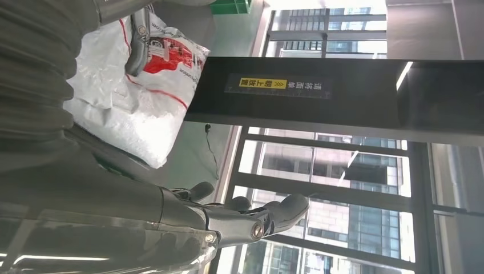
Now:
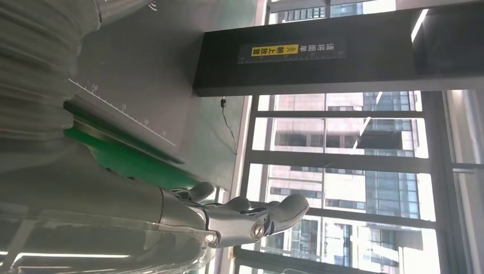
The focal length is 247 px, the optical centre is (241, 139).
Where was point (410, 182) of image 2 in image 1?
[392, 218]
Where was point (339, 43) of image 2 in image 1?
[327, 83]
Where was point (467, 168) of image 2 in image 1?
[447, 211]
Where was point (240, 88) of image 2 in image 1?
[224, 116]
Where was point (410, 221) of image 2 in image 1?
[390, 260]
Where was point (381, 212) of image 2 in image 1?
[363, 246]
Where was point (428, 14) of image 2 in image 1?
[412, 67]
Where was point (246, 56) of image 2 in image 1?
[234, 86]
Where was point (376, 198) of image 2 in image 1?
[359, 231]
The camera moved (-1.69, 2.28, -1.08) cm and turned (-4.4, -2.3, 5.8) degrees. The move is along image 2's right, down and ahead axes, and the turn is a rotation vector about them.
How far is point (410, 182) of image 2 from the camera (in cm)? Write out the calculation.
Match in image 1: (392, 218)
Lens distortion: small
Without the rotation = (392, 218) rotated by (4.4, 2.3, -5.8) degrees = (409, 183)
Parallax in x = 409 - 410 = -1 px, too small to triangulate
Depth by eye: about 277.5 cm
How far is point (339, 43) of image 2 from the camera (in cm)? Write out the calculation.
Match in image 1: (327, 83)
Lens distortion: small
Without the rotation = (327, 83) rotated by (4.4, 2.3, -5.8) degrees = (333, 52)
Parallax in y = 52 - 43 = 9 px, too small to triangulate
Depth by eye: about 43.7 cm
